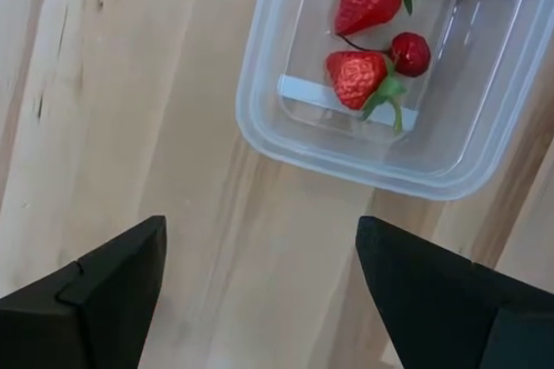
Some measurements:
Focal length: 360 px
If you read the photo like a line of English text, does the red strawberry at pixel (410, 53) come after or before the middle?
After
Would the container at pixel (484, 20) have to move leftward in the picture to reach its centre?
Yes
